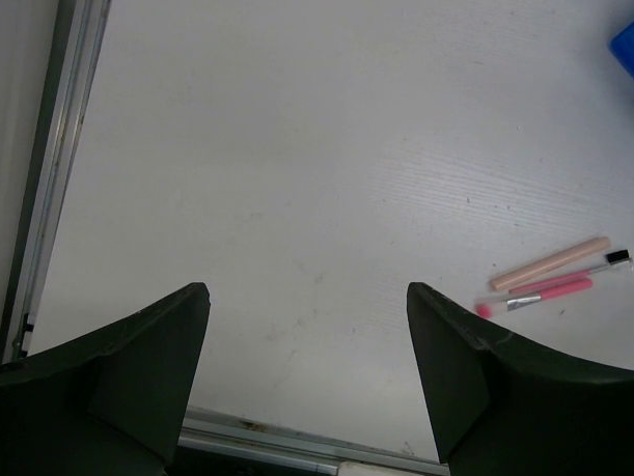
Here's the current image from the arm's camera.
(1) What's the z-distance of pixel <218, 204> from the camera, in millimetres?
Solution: 426 mm
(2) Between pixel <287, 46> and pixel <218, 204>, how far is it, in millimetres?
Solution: 183 mm
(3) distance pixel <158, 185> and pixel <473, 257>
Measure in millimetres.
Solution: 340 mm
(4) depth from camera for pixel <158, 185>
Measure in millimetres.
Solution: 427 mm
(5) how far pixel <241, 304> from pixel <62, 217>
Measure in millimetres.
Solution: 210 mm
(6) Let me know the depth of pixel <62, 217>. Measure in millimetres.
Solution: 426 mm
